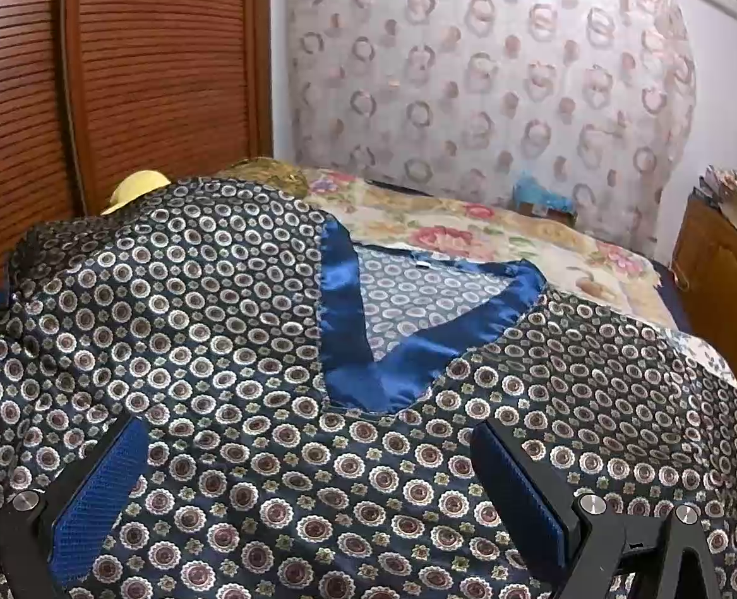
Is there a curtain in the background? Yes, a patterned one.
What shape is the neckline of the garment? The neckline is V-shaped.
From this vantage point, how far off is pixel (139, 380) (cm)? About 22.3 centimeters.
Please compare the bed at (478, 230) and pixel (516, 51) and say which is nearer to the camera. The bed at (478, 230).
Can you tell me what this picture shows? A dark patterned garment with a shiny blue neckline is spread out on a bed with floral bedding, with gripper fingers in front, a patterned curtain behind and wooden louvered doors to the left.
